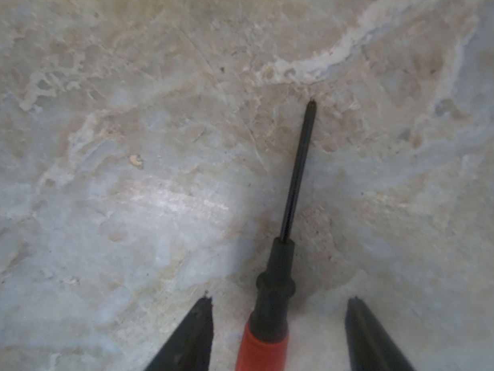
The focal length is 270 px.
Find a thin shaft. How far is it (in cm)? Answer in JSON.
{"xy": [309, 118], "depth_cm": 9.4}
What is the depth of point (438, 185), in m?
0.10
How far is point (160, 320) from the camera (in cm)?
11.6
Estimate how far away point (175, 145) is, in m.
0.10
